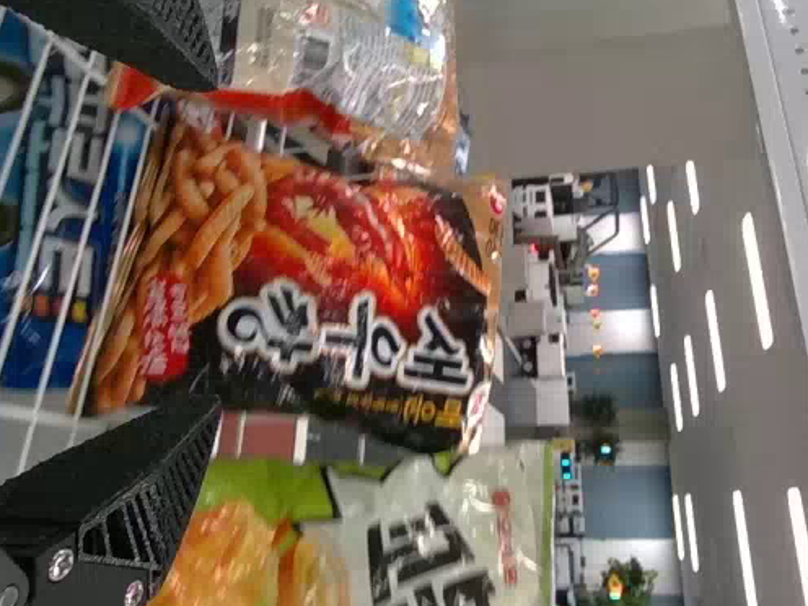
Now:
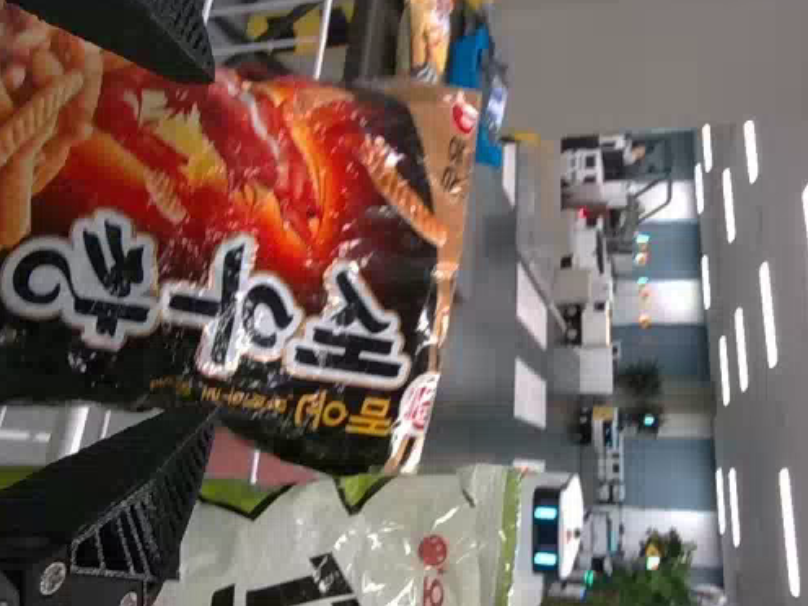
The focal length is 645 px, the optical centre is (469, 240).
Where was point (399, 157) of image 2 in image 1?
[460, 234]
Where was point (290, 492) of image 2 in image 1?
[402, 464]
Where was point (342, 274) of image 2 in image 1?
[428, 316]
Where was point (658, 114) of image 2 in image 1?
[607, 157]
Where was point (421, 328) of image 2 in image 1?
[478, 351]
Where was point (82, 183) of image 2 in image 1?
[263, 261]
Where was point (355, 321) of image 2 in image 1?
[438, 347]
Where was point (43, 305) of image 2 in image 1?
[246, 343]
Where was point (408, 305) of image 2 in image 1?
[470, 335]
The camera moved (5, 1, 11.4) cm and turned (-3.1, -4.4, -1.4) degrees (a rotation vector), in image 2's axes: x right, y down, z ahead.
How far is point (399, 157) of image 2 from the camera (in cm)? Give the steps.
Match in image 1: (460, 234)
Lens distortion: small
Corrected for the turn = (460, 234) rotated by (3.1, 4.4, 1.4) degrees = (510, 199)
Disparity in x = 510 - 399 = 111 px
Pixels from centre = 510 - 469 = 41 px
Depth = (focal length * move right - pixels from centre * move ahead) / disparity = (645 * 5 - 41 * 11.4) / 111 = (3225 - 467.4) / 111 = 2757.6 / 111 = 24.8 cm
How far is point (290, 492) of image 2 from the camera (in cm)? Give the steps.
Match in image 1: (402, 464)
Lens distortion: small
Corrected for the turn = (402, 464) rotated by (3.1, 4.4, 1.4) degrees = (448, 423)
Disparity in x = 448 - 290 = 158 px
Pixels from centre = 448 - 469 = -21 px
Depth = (focal length * move right - pixels from centre * move ahead) / disparity = (645 * 5 - (-21) * 11.4) / 158 = (3225 - (-239.4)) / 158 = 3464.4 / 158 = 21.9 cm
